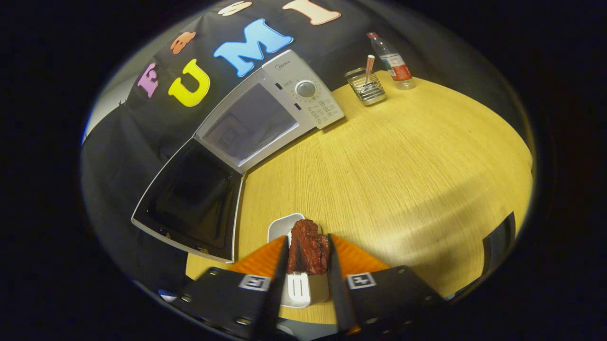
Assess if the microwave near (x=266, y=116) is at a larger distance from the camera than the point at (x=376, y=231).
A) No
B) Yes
B)
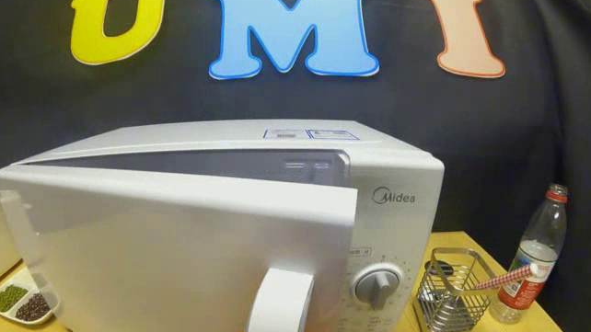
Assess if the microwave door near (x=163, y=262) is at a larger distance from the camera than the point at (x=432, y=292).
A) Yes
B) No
B)
